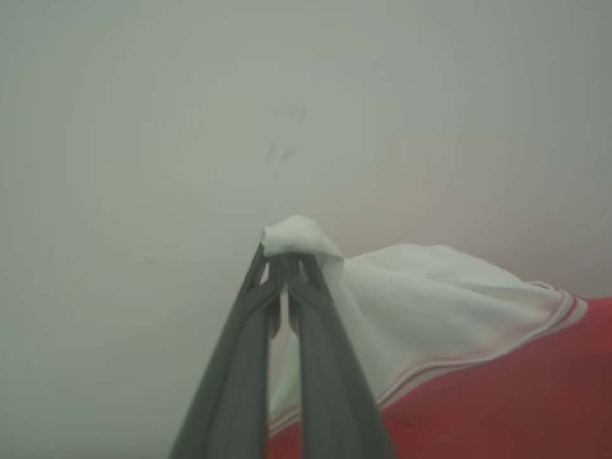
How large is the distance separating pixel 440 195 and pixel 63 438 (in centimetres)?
50.1

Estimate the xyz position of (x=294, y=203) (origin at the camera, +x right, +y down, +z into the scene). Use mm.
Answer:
(-10, -23, 266)

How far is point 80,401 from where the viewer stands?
0.345 meters

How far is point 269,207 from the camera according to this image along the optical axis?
0.267 m

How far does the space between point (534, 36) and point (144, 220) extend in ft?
1.155

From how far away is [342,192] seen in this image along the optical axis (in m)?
0.265

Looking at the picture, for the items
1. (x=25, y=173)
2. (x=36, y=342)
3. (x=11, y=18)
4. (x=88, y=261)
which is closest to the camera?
(x=11, y=18)

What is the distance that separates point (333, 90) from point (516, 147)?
0.527 feet

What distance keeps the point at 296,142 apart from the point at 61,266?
245 millimetres

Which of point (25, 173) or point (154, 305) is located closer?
point (25, 173)

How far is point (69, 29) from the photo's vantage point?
0.205 meters

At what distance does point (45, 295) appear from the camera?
0.291 meters

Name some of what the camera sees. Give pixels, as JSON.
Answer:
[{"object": "white sleeve", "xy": [421, 287]}]

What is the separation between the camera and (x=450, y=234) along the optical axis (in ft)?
0.940

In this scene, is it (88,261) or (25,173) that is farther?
(88,261)

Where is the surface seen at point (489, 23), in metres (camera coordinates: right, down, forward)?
(0.142, -0.160, 0.234)

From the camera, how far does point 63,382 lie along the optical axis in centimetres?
33.5

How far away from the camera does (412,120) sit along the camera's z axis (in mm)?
244
